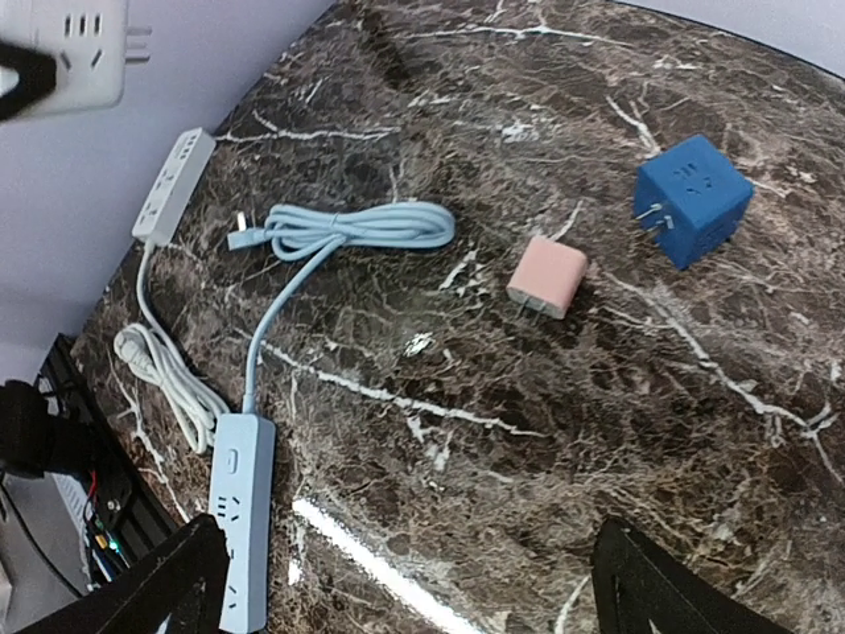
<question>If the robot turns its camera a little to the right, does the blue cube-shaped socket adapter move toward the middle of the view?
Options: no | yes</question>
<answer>yes</answer>
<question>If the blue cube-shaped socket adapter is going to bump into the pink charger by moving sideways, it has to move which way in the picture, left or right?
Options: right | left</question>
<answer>left</answer>
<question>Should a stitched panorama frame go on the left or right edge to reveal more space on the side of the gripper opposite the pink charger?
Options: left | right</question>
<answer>left</answer>
